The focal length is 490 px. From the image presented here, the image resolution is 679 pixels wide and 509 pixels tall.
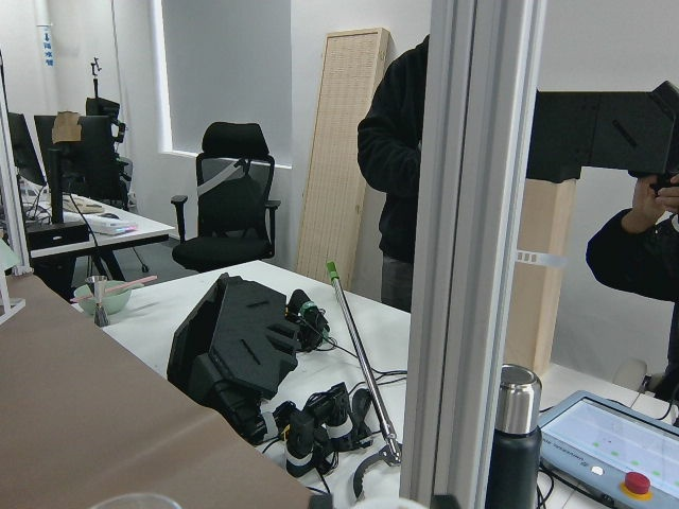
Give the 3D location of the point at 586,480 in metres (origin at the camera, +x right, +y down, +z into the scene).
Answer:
(0.340, 0.316, 0.677)

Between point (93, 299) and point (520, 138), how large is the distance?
114.2cm

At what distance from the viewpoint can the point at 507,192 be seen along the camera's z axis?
0.304m

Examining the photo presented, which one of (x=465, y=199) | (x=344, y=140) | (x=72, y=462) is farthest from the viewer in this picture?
(x=344, y=140)

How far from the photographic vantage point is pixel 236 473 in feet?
1.849

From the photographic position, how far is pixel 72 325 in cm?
93.7

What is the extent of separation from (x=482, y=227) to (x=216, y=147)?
3.071 m

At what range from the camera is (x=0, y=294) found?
96.2 centimetres

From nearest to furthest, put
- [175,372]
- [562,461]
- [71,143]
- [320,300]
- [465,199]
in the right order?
[465,199] < [562,461] < [175,372] < [320,300] < [71,143]

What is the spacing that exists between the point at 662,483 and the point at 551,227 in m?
0.431

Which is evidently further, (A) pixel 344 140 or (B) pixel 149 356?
(A) pixel 344 140

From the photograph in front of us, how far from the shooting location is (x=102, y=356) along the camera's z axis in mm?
821

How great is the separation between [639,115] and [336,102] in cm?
211.5

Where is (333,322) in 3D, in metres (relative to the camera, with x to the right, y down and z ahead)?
(-0.018, 0.175, 1.222)

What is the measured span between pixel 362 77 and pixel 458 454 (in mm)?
2504

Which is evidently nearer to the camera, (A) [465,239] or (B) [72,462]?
(A) [465,239]

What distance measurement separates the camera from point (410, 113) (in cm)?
134.1

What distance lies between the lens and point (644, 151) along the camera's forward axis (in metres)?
0.763

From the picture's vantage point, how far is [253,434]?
2.501 ft

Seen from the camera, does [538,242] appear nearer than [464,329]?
No

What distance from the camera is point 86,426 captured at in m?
0.641

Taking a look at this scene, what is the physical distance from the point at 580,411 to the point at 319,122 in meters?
2.272

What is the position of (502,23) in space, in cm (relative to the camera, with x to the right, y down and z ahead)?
(9.5, -13.5, 28.9)
